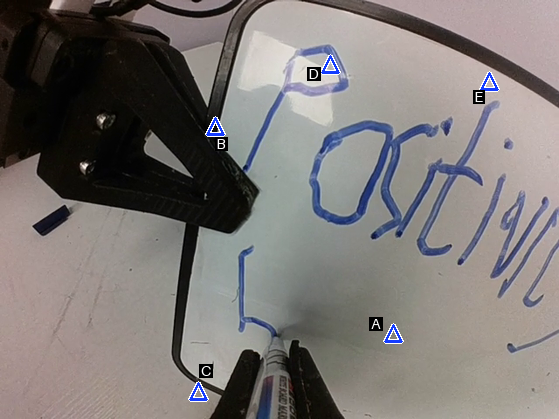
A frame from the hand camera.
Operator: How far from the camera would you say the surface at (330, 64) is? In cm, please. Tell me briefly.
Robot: 9.6cm or so.
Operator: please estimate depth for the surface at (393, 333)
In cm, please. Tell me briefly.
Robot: About 12.7cm from the camera.
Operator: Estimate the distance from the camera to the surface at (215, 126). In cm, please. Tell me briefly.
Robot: 11.4cm from the camera.
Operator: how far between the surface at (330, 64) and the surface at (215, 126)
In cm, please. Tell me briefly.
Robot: About 5.0cm apart.
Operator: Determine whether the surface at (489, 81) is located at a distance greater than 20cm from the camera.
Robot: No.
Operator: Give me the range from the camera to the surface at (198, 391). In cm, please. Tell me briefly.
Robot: It's 18.3cm away.
